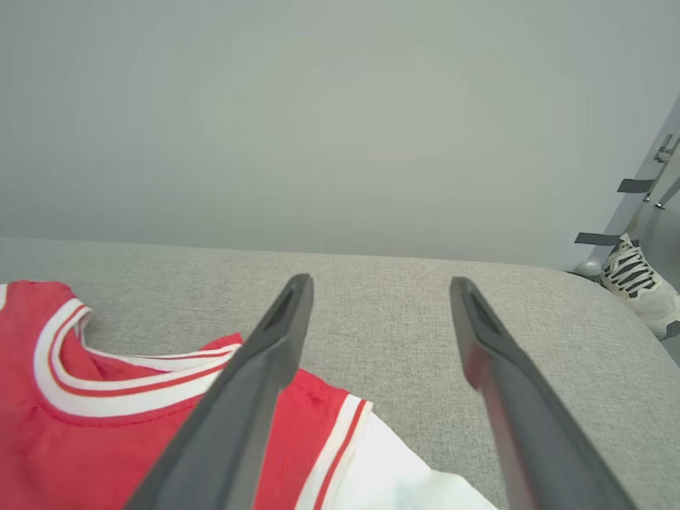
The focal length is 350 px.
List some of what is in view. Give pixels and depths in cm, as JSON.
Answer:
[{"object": "garment", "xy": [22, 396], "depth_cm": 20.4}, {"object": "sneaker", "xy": [646, 290], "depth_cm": 57.5}]

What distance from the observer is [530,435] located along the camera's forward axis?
2.36 inches

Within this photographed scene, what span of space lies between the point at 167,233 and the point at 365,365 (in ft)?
1.625

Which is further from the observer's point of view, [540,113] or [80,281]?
[540,113]

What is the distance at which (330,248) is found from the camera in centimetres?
57.9

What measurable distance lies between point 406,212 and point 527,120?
198mm

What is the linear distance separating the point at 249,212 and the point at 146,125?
179mm

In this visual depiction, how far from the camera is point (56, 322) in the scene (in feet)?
0.782

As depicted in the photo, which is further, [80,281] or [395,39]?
[395,39]

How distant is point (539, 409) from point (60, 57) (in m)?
0.611

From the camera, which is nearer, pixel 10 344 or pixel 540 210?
pixel 10 344

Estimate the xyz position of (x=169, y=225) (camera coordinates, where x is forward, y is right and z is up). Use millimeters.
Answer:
(599, -282, 49)

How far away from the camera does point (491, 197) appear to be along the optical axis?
1.573 feet

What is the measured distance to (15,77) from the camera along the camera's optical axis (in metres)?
0.471

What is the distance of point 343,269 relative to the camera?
0.341 meters

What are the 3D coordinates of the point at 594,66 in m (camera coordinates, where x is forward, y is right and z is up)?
(0.358, 0.285, 0.212)

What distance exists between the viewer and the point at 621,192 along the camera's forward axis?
1.462 ft

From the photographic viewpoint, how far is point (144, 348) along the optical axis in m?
0.252
